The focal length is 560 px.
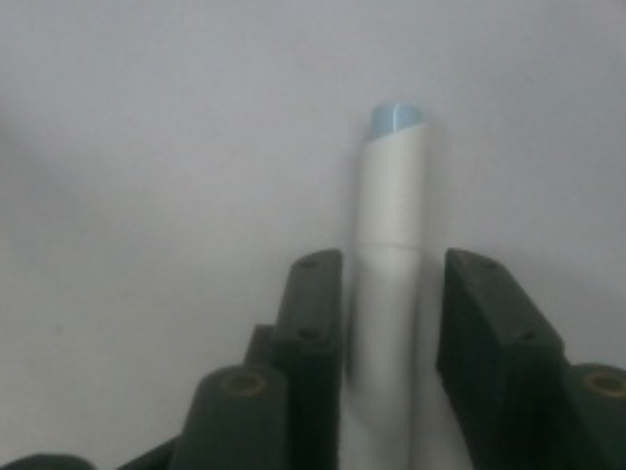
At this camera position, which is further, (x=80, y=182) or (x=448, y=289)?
(x=80, y=182)

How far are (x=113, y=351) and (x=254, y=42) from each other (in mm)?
73

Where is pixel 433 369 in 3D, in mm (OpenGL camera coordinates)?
(24, -27, -108)

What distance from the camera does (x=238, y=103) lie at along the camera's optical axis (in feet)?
0.402

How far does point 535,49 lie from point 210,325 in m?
0.090

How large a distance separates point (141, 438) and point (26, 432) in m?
0.025

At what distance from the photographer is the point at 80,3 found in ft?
0.429

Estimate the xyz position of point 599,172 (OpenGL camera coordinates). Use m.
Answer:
(0.059, 0.013, -0.111)

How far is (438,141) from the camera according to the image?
4.57 inches

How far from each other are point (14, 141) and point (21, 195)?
13 mm

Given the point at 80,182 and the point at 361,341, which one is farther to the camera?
the point at 80,182

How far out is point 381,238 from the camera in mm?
103

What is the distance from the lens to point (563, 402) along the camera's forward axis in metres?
0.065

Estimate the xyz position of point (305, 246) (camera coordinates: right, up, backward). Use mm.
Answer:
(-1, -2, -116)

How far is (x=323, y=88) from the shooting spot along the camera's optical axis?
12.1 cm

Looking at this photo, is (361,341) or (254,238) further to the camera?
(254,238)

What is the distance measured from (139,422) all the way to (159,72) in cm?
7.5

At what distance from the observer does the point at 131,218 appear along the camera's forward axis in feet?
0.398

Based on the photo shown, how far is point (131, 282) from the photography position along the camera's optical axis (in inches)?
4.68

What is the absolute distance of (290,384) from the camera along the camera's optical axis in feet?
0.230

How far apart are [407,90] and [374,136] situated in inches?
0.55
